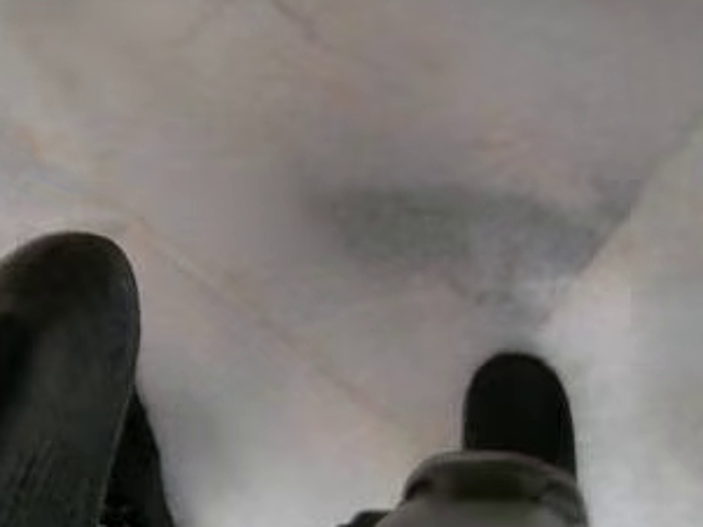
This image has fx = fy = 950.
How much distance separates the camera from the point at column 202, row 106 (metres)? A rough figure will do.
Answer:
0.67 metres
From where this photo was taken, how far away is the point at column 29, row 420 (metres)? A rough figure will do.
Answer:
0.07 metres
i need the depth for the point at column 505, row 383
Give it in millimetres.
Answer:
615 millimetres
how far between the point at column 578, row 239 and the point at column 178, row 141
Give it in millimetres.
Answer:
289 millimetres
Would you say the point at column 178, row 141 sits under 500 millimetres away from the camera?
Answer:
No
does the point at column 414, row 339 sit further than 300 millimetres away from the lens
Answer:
Yes
